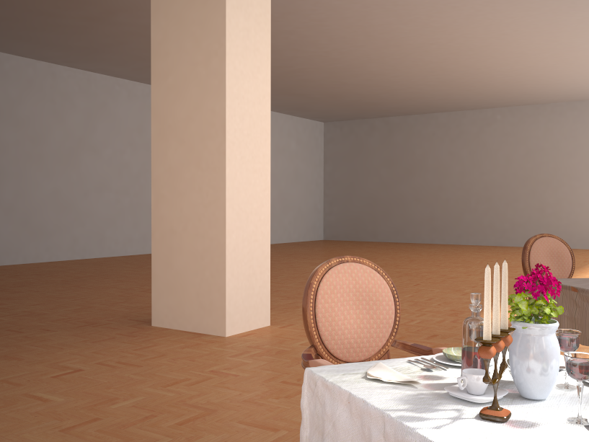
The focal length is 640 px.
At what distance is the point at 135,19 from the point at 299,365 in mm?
7196

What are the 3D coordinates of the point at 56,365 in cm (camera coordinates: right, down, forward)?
(-167, 101, 444)

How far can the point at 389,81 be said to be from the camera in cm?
1468

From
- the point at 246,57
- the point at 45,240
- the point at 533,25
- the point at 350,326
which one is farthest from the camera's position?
the point at 45,240

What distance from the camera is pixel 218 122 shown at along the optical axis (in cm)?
546

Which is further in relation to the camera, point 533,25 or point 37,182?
point 37,182

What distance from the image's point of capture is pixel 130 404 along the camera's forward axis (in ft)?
11.7

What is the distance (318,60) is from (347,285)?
1087 cm

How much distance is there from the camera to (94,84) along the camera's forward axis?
44.9 feet

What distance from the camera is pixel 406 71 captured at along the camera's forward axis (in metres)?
13.6

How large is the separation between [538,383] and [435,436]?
0.34 metres

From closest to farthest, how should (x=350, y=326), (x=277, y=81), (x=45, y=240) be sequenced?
(x=350, y=326) < (x=45, y=240) < (x=277, y=81)

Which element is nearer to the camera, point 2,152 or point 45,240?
point 2,152

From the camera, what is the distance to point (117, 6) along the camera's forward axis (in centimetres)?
915

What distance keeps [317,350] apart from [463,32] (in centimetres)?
947

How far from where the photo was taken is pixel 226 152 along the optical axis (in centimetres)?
542

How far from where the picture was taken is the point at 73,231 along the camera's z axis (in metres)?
13.3

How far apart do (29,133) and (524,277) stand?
1246 cm

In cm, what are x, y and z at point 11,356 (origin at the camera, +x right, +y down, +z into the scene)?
(-210, 100, 469)

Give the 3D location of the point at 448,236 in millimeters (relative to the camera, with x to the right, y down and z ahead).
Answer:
(4675, 481, 19504)

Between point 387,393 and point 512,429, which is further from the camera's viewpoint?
point 387,393

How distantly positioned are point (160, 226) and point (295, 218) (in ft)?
47.9

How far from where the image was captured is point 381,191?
20697 mm
